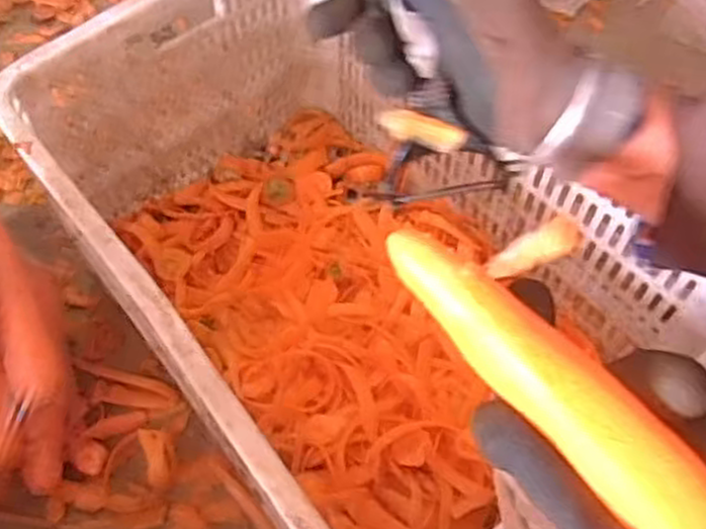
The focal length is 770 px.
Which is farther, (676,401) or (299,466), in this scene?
(299,466)

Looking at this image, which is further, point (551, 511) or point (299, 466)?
point (299, 466)

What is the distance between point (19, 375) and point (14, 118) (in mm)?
225

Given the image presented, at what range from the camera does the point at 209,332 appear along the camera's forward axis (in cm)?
74.7

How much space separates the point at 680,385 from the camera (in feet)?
0.881

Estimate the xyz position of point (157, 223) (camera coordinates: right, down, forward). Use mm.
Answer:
(-213, -45, 817)

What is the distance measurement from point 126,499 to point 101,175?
315 mm

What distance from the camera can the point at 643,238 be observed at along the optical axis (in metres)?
0.389

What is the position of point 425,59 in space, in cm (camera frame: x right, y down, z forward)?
(3.3, -9.9, 37.5)

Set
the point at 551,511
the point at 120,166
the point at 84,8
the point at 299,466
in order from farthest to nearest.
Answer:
the point at 84,8 → the point at 120,166 → the point at 299,466 → the point at 551,511

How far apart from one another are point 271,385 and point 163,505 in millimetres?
147

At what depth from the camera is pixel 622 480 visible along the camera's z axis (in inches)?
10.33

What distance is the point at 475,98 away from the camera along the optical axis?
0.365 meters

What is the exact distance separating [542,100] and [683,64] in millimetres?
726

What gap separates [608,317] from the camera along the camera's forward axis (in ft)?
2.328

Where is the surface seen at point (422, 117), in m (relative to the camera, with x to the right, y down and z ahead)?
(0.032, -0.072, 0.381)

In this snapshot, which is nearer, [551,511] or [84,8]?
[551,511]

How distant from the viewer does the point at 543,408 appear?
0.272 meters

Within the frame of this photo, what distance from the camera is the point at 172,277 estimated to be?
0.782 m

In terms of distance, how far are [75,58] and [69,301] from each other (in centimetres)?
28.5

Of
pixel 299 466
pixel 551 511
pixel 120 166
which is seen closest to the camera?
pixel 551 511

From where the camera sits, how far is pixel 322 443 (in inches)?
26.26

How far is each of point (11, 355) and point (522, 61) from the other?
0.508 m
